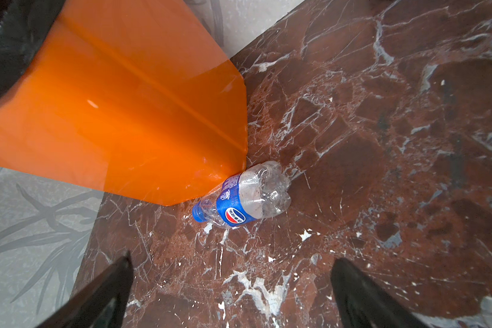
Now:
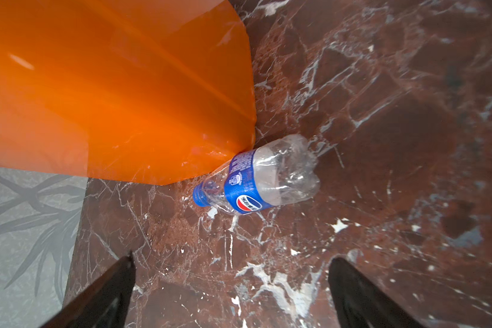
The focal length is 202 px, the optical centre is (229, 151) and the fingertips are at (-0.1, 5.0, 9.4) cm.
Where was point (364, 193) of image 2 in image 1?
[323, 208]
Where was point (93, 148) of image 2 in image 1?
[112, 169]
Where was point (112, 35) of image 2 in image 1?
[139, 84]
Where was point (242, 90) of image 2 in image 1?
[238, 127]
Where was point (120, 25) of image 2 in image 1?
[144, 78]
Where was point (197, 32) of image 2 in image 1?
[202, 84]
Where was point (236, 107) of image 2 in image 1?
[230, 140]
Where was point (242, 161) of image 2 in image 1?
[231, 181]
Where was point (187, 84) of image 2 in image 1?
[192, 121]
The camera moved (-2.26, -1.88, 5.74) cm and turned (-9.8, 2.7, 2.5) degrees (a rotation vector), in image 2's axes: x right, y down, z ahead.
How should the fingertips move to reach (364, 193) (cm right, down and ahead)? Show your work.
Same point in image 1: (323, 208)
Lens distortion: small
With the camera's turn undone = (323, 208) rotated by (9.8, -2.7, -2.5) degrees = (311, 168)
Parallax in x = 311 - 364 = -53 px
Pixels from centre = 311 - 229 = 82 px
Depth = (focal length · move right - pixels from centre · move ahead) / parallax = (202 · (-2.26) - 82 · 5.74) / (-53) = (-456.52 - 470.68) / (-53) = -927.2 / (-53) = 17.5 cm
Right of the camera ≈ 11.8 cm
Down from the camera ≈ 3.4 cm
Offset = (right, down, depth) - fingertips = (11.8, 3.4, 17.5) - (-0.1, 5.0, 9.4) = (11.9, -1.6, 8.1) cm
Between the fingers? no
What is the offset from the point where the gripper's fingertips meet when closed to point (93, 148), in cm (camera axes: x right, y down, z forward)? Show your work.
Same point in image 1: (112, 169)
Lens distortion: small
With the camera's turn undone = (112, 169) rotated by (9.8, -2.7, -2.5) degrees = (99, 140)
Parallax in y = 140 - 148 = -8 px, too small to triangulate
Depth ≈ 19.1 cm
Right of the camera = (x - centre x) · depth / focal length = (93 - 229) · 19.1 / 202 = -12.9 cm
Down from the camera = (y - centre y) · depth / focal length = (148 - 151) · 19.1 / 202 = -0.3 cm
Offset = (right, down, depth) - fingertips = (-12.9, -0.3, 19.1) - (-0.1, 5.0, 9.4) = (-12.8, -5.3, 9.7) cm
Between the fingers? no
